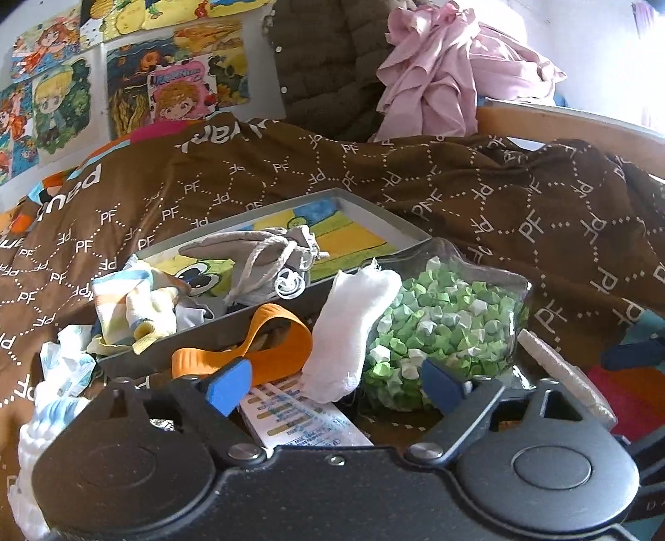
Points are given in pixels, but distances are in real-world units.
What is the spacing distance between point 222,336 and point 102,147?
714 millimetres

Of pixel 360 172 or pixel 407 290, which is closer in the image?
pixel 407 290

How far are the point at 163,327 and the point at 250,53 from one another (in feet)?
3.709

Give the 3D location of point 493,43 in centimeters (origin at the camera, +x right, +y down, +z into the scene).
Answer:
(35.2, -54.3, 46.3)

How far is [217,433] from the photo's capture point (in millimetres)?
65

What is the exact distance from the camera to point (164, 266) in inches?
16.59

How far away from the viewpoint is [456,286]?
8.97 inches

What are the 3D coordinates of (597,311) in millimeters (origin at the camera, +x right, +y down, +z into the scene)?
(223, 21, 196)

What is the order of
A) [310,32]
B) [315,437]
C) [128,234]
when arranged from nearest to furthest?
[315,437], [128,234], [310,32]

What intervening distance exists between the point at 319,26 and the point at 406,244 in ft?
2.363

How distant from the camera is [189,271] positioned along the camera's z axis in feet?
1.310

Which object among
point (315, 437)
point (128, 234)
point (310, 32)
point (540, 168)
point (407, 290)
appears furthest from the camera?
point (310, 32)

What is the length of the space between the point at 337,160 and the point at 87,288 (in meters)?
0.458

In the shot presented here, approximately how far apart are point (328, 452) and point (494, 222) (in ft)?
1.178

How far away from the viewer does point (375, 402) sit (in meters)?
0.202

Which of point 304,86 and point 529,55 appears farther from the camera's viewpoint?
point 304,86

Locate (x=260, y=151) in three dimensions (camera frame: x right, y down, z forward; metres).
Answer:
(-0.154, -0.273, 0.574)

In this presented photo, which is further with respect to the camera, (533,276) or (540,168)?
(540,168)

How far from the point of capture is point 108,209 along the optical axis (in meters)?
0.449

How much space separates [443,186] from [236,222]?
31.8 centimetres

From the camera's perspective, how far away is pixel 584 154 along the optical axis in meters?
0.276

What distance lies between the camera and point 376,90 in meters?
0.628

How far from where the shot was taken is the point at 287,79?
75.5cm
